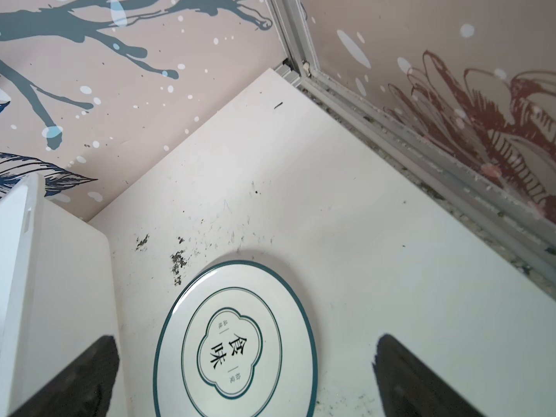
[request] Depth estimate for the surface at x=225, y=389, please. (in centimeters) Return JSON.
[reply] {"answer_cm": 26.0}
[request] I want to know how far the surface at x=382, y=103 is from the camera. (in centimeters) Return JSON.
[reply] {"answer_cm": 37.8}
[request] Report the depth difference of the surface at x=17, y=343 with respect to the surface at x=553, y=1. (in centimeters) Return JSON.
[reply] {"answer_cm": 3.2}
